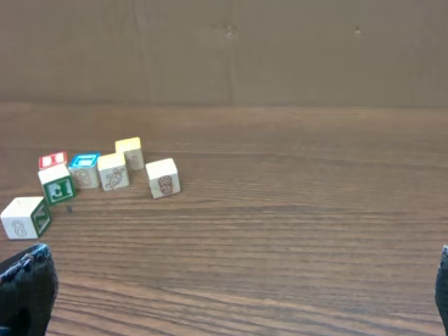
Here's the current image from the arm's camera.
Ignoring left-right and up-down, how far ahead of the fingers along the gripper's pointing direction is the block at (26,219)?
around 23.3 cm

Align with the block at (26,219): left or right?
left

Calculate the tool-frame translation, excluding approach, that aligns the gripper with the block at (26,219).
21.2 cm left / 17.1 cm down

